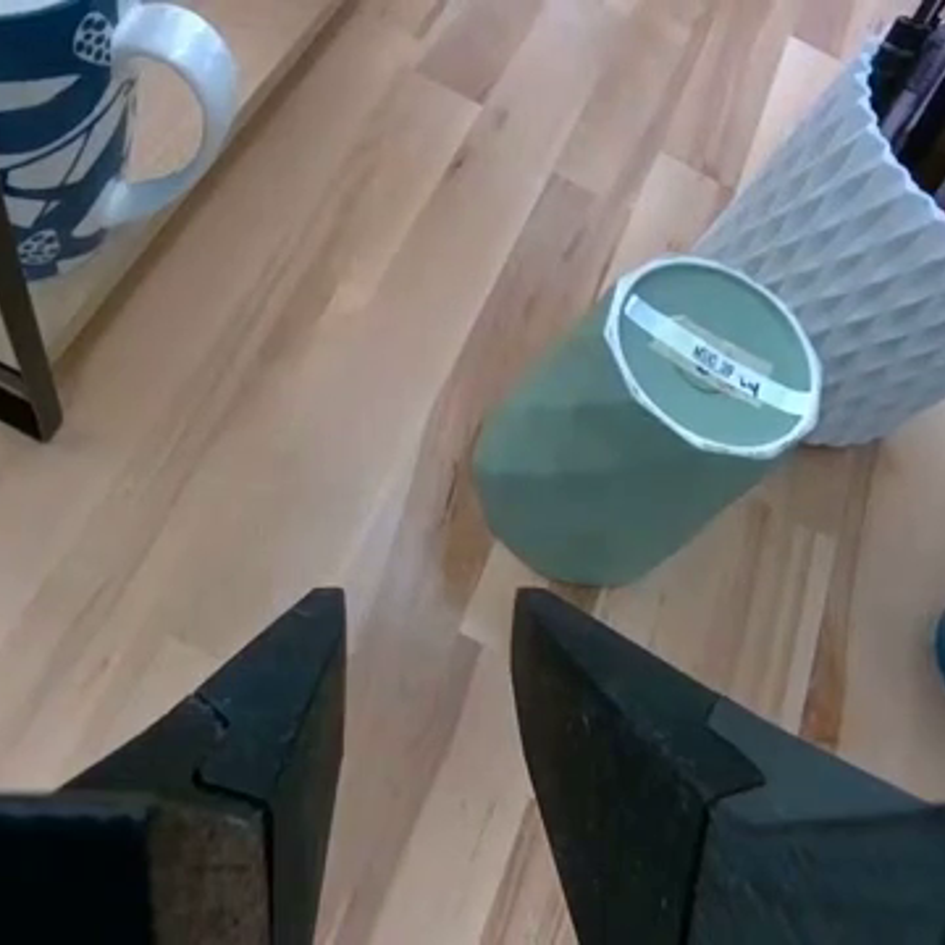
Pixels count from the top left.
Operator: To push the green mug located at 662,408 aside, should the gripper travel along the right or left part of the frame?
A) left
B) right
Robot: B)
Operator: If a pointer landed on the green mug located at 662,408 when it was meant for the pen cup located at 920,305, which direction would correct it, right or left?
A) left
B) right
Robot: B)
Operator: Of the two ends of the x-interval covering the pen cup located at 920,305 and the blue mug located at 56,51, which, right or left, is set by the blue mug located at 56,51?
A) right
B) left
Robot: B)
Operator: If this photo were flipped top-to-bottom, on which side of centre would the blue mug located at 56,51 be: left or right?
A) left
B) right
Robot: A)
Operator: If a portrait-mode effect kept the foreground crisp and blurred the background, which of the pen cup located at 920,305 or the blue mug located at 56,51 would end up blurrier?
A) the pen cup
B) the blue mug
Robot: A)
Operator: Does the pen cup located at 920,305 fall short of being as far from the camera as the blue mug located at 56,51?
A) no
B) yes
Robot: A)
